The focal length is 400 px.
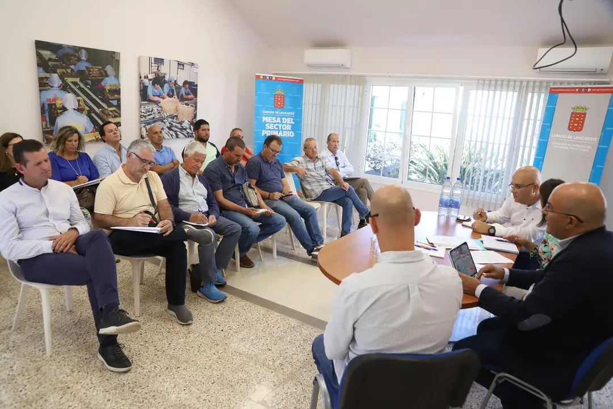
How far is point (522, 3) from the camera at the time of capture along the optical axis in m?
4.50

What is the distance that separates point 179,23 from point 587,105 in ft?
16.8

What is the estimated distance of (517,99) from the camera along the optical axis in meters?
5.21

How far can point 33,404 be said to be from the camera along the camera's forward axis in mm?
1973

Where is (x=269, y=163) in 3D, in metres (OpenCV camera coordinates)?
(-0.39, -0.44, 4.28)

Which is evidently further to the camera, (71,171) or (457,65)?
(457,65)

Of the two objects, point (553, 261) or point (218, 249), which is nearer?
point (553, 261)

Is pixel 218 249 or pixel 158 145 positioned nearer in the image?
pixel 218 249

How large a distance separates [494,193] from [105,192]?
4846mm

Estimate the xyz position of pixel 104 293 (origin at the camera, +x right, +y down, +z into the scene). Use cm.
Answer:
(-110, 49, 221)

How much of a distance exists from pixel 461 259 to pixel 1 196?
2518mm

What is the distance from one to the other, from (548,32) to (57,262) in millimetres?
5478

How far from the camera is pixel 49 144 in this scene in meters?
4.09

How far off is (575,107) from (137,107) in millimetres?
5235

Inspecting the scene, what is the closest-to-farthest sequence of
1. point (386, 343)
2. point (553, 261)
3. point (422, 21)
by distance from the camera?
point (386, 343), point (553, 261), point (422, 21)

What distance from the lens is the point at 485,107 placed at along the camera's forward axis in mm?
5453

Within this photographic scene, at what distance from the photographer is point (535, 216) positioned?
283cm

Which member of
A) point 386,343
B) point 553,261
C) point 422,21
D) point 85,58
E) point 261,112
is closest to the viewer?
point 386,343

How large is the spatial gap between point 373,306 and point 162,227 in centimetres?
194

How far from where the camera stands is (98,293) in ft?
7.24

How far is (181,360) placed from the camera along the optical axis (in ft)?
7.83

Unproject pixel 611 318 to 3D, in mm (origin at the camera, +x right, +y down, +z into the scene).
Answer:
(1098, 409, 1449)

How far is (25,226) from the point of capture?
231 cm
